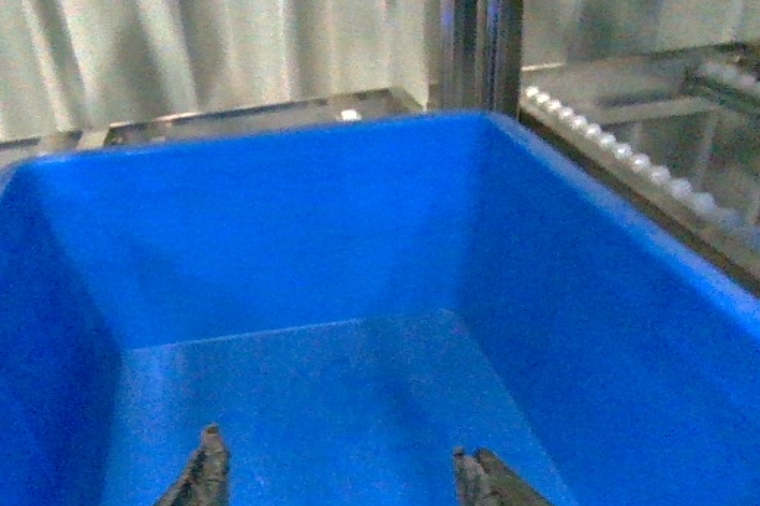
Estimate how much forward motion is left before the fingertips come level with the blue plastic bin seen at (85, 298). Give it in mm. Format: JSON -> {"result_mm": 315}
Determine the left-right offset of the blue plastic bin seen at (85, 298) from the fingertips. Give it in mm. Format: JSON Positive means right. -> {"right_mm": -168}
